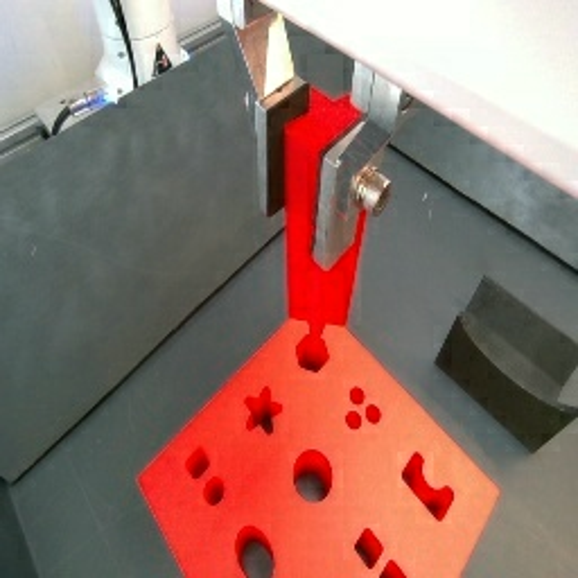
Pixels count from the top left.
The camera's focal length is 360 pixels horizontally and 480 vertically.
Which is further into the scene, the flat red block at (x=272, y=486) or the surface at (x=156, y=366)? The surface at (x=156, y=366).
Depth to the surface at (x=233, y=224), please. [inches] ~18.9 inches.
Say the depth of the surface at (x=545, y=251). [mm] ~510 millimeters.
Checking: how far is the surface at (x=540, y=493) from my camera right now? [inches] ~13.9 inches.
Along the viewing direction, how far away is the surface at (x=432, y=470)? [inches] ~12.4 inches.
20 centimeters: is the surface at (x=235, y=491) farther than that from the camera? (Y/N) Y.
